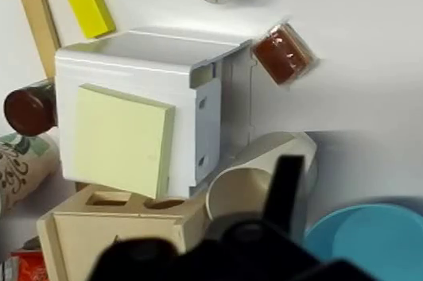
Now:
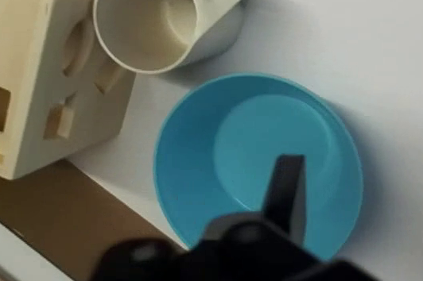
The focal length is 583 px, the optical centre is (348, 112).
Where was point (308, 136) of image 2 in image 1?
[405, 230]
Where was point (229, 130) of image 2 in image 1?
[340, 248]
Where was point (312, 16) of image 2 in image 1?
[369, 136]
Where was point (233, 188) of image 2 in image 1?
out of view
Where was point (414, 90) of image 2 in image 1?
out of view
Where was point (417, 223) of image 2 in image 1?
out of view
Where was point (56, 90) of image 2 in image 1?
out of view
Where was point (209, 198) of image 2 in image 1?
out of view
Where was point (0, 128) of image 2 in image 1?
out of view
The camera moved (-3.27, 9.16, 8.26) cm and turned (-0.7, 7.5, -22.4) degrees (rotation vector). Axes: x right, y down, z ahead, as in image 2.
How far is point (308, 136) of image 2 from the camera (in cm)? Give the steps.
In image 1: (405, 230)
Lens distortion: small
Corrected for the turn = (405, 230) rotated by (0.7, -7.5, 22.4) degrees = (283, 221)
Shift in y = 221 - 136 = 85 px
Pixels from centre = 221 - 112 = 109 px
Depth = (focal length * move down - pixels from centre * move ahead) / shift = (583 * 9.16 - 109 * 8.26) / 85 = (5340.28 - 900.34) / 85 = 4439.94 / 85 = 52.2 cm
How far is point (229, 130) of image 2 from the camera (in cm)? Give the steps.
In image 1: (340, 248)
Lens distortion: small
Corrected for the turn = (340, 248) rotated by (0.7, -7.5, 22.4) degrees = (214, 214)
Shift in y = 214 - 130 = 84 px
Pixels from centre = 214 - 112 = 102 px
Depth = (focal length * move down - pixels from centre * move ahead) / shift = (583 * 9.16 - 102 * 8.26) / 84 = (5340.28 - 842.52) / 84 = 4497.76 / 84 = 53.5 cm
